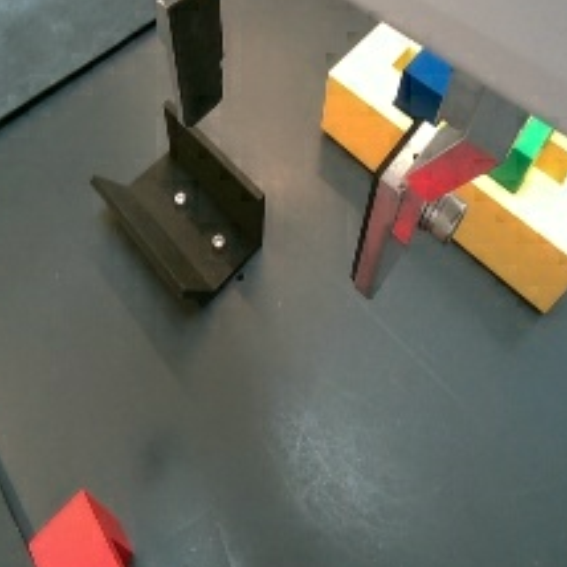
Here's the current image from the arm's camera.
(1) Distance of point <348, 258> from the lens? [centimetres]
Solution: That's 36 centimetres.
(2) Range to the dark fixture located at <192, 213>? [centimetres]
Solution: It's roughly 36 centimetres from the lens.
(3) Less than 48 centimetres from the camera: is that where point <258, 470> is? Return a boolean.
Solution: True
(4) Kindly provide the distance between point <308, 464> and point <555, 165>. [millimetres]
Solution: Roughly 278 millimetres.
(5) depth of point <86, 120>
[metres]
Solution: Roughly 0.41 metres from the viewpoint.
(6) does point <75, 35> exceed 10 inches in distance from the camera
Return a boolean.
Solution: True
